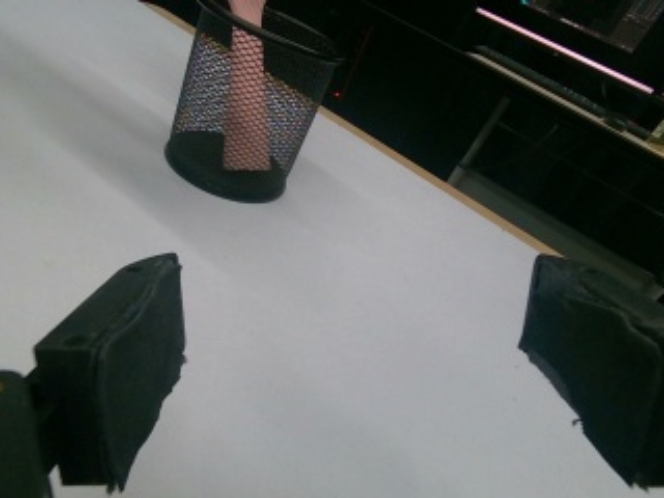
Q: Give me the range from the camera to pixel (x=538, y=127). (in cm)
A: 160.1 centimetres.
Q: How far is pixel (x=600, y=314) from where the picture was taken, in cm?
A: 7.6 centimetres.
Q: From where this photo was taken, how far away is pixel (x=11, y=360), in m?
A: 0.142 metres.
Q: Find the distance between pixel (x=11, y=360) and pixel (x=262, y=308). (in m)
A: 0.100 metres.
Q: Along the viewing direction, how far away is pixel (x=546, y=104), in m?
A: 1.037 metres.
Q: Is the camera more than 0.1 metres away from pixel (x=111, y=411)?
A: No.
